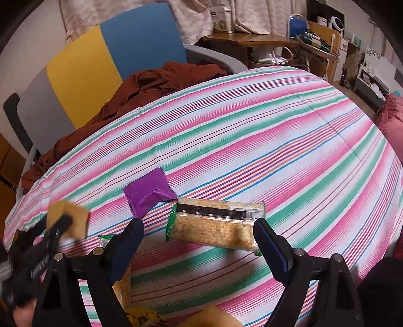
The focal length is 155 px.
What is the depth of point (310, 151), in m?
0.20
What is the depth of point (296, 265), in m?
0.06
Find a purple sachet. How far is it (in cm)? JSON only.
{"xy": [148, 193], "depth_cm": 17.8}
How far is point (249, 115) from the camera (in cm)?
25.7
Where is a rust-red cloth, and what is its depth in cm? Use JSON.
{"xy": [156, 82], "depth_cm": 45.3}
